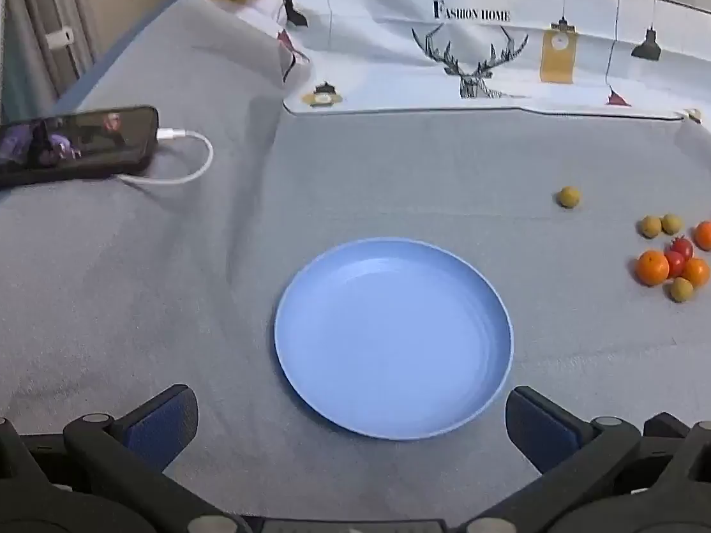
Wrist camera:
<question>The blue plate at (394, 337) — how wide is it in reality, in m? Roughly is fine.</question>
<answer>I'd say 0.20 m.</answer>
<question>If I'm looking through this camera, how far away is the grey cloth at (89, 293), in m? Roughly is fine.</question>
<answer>Estimated at 0.26 m.</answer>
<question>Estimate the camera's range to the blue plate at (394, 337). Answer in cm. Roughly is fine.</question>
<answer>Its depth is about 41 cm.</answer>
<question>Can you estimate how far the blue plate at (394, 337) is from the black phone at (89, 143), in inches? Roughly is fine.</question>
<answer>It comes to 12 in.</answer>
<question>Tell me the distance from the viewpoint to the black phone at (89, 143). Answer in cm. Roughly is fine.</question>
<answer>About 31 cm.</answer>
